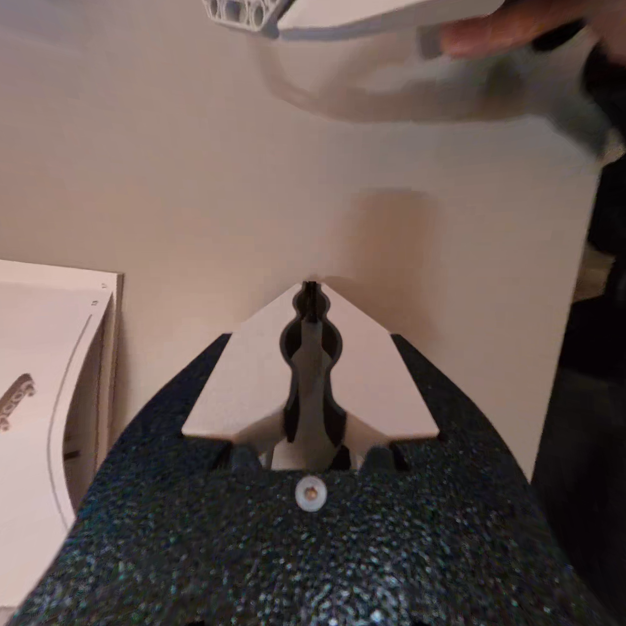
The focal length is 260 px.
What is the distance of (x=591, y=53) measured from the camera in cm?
12.7

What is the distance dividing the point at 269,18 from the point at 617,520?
0.950 feet

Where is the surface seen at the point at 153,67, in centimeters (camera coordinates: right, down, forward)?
(-8.5, -13.0, 13.9)

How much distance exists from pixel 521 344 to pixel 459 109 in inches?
5.95

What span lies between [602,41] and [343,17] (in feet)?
0.412

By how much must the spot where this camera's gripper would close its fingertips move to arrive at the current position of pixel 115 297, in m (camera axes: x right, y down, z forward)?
(-0.107, 0.006, -0.010)

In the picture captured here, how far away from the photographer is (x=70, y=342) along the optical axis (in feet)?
0.422

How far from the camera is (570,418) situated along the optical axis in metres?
0.180

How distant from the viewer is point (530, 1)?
7.9 centimetres

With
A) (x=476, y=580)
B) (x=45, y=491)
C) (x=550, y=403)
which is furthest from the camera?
(x=550, y=403)

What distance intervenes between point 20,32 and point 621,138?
0.319 m

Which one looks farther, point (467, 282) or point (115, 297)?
point (467, 282)

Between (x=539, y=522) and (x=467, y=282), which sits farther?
(x=467, y=282)

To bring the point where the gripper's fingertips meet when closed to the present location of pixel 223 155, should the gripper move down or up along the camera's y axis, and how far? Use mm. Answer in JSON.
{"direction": "up", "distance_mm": 73}

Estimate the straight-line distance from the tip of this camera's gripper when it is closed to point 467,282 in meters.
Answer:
0.098

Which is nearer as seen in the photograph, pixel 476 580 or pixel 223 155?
pixel 476 580

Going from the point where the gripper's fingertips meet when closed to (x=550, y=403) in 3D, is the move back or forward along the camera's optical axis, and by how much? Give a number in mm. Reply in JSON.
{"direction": "forward", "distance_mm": 29}

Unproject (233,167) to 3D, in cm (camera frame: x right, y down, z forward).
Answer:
(-4.4, -8.1, 14.7)

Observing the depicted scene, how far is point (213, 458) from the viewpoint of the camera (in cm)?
5.9

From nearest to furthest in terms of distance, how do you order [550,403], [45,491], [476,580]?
1. [476,580]
2. [45,491]
3. [550,403]

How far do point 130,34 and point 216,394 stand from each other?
0.630 feet

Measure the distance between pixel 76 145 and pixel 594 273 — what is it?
0.364m

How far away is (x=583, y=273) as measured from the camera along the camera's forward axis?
0.198 m

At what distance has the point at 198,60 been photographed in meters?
0.141

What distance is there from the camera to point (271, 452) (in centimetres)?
15.8

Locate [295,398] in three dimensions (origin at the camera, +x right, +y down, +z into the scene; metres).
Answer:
(-0.005, 0.024, 0.074)

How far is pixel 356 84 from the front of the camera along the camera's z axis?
0.492 ft
